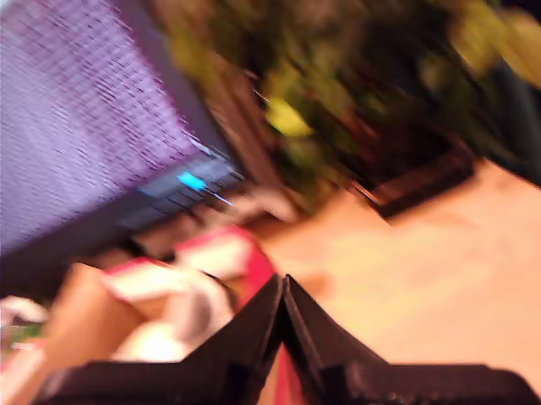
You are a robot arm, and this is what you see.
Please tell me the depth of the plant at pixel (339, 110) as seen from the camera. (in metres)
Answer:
Close to 0.385 metres.
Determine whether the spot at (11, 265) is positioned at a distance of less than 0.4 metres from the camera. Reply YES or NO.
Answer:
NO
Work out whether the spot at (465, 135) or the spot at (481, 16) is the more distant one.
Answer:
I think the spot at (465, 135).
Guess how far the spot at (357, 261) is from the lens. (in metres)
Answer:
Estimated at 0.432 metres.
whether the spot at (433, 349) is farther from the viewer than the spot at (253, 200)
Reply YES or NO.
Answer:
NO
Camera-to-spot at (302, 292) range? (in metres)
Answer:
Looks like 0.113 metres.
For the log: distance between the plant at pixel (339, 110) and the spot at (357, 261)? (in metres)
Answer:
That's roughly 0.168 metres.
